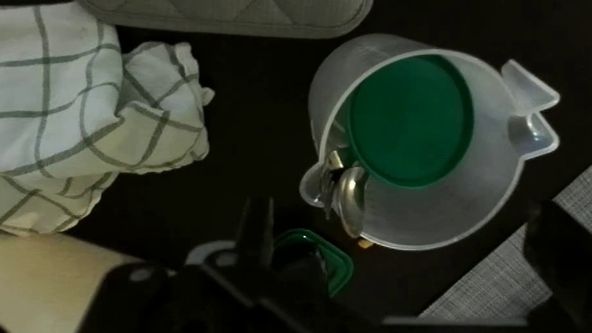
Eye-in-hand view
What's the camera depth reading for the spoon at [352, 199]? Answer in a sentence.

It's about 289 mm away.

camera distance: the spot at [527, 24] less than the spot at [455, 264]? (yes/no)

Yes

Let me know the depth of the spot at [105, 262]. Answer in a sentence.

I'd estimate 409 mm.

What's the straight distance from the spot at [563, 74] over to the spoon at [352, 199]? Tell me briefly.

Best guess: 251 mm.

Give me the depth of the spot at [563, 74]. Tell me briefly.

406 mm from the camera.

